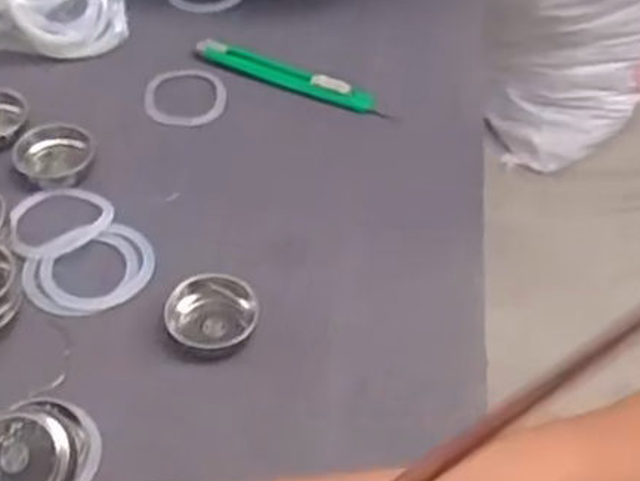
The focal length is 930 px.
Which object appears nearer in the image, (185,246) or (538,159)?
(185,246)

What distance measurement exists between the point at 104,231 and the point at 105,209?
0.044ft

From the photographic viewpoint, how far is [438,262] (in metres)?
0.495

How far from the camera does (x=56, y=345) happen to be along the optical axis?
0.455 metres

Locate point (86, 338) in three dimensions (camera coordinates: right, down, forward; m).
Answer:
(-0.116, 0.049, 0.459)

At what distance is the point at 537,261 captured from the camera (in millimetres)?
1549

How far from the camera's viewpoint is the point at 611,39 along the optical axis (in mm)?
1514

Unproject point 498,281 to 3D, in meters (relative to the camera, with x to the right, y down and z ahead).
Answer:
(0.296, 0.069, 1.533)

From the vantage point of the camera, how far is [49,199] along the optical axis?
51.9 centimetres

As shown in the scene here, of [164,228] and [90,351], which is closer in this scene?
[90,351]

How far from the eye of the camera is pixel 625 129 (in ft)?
5.217

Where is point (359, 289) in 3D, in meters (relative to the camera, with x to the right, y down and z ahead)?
(0.021, 0.025, 0.477)

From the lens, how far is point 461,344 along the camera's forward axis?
0.463m

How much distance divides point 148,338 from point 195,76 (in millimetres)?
209

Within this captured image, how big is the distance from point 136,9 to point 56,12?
2.49 inches

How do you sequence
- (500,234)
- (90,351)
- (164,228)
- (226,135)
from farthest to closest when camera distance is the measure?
(500,234), (226,135), (164,228), (90,351)

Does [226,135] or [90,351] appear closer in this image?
[90,351]

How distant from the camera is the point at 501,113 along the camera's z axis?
158.2cm

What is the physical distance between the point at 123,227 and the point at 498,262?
112.2 centimetres

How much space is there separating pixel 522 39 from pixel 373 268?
3.729 ft

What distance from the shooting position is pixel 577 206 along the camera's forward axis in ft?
5.138

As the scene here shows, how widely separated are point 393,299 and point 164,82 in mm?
226

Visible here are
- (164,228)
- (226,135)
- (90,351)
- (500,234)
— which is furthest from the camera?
(500,234)
